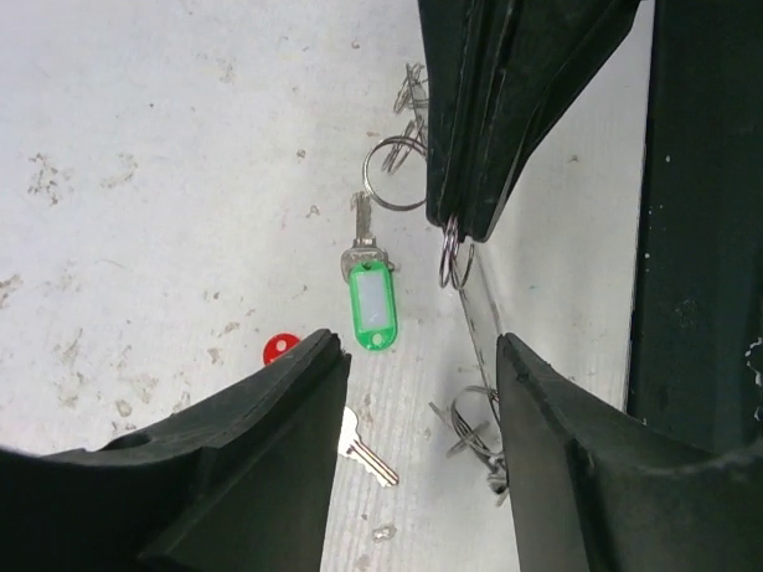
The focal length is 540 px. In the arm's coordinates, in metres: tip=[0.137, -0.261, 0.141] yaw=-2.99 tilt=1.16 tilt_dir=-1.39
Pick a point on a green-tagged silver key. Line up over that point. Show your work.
Green-tagged silver key: at (371, 302)
Where the gripper would land: (444, 382)
Error right in the picture ≈ -0.038 m
Error up in the picture ≈ 0.042 m
Picture right, in the arm's axes = (cos(yaw), sin(yaw)) = (cos(-2.99), sin(-2.99)) = (-0.989, -0.151)
Picture up, in the arm's axes = (-sin(yaw), cos(yaw)) = (0.151, -0.989)
Move = error right × picture right + error up × picture up = -0.038 × (-0.989, -0.151) + 0.042 × (0.151, -0.989) = (0.044, -0.036) m
New position = tip + move = (0.137, -0.261) + (0.044, -0.036) = (0.181, -0.297) m
Length of the move = √(0.044² + (-0.036)²) = 0.057 m
Lined up to begin with (within 0.02 m)? 0.057 ≥ 0.02, so no
